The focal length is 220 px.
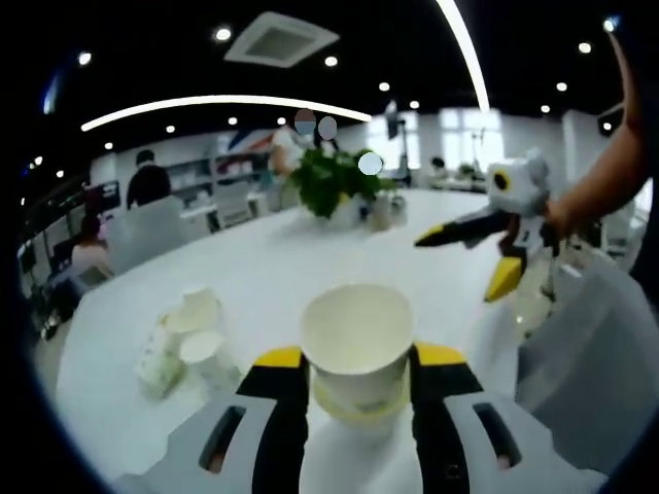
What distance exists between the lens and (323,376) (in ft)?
0.284

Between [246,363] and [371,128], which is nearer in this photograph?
[246,363]

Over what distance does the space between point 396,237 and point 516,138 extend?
5143 millimetres

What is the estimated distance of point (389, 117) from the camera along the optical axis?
1.868 meters

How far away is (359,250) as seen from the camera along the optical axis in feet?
1.924

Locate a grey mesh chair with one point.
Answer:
(587, 340)

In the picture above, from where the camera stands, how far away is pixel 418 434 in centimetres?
6.1

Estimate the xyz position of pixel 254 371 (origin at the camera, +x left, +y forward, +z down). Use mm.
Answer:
(42, 79, 52)

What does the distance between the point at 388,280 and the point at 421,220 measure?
489 mm

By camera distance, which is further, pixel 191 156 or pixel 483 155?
pixel 483 155

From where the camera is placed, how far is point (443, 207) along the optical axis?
1.068 meters

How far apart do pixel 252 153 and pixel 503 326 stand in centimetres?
601.4

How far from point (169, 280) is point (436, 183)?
11.573ft

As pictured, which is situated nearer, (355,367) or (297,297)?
(355,367)

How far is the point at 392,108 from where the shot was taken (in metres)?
1.718

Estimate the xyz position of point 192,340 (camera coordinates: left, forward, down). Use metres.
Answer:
(0.161, 0.166, 0.088)

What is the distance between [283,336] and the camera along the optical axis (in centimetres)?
29.3

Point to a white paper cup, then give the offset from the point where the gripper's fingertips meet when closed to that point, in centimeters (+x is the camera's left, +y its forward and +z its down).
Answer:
(357, 345), offset (-0.6, -3.3, -1.0)

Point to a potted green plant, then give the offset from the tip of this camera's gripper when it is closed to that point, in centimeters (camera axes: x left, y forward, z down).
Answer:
(335, 180), offset (4.7, 53.2, -27.5)

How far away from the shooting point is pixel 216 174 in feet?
13.666
